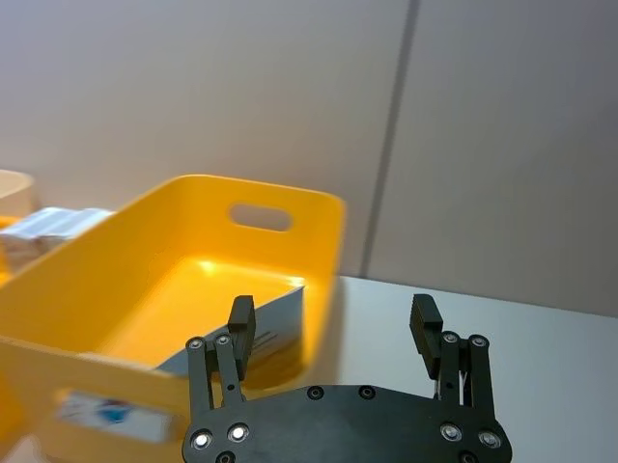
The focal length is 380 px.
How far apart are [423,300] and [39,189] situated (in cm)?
56.5

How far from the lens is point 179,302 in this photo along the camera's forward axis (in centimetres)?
42.5

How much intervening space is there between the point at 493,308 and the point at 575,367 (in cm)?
10.6

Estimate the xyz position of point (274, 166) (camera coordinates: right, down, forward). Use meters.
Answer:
(-0.044, -0.079, 0.462)

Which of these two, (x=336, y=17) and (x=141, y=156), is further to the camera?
(x=141, y=156)

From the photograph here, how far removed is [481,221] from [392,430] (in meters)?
0.396

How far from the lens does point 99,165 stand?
494mm

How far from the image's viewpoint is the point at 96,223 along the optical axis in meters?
0.346

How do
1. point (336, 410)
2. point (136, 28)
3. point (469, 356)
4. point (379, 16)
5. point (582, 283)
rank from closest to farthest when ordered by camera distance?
point (336, 410) → point (469, 356) → point (379, 16) → point (136, 28) → point (582, 283)

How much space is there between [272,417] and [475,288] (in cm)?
44.3

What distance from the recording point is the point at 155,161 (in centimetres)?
48.1

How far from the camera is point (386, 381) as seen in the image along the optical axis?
360 millimetres

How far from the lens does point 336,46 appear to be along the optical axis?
0.397 meters

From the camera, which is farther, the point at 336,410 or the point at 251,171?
the point at 251,171

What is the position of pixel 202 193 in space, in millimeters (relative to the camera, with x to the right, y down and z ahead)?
(-132, -46, 462)

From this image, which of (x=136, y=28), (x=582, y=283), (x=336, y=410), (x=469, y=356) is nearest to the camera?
(x=336, y=410)

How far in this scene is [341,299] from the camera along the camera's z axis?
1.528ft

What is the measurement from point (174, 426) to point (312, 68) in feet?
1.175

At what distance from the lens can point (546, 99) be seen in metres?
0.390

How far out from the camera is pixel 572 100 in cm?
38.6

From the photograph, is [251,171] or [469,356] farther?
[251,171]

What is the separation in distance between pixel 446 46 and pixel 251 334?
0.360 metres

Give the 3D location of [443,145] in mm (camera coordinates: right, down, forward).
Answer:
(149, -97, 424)
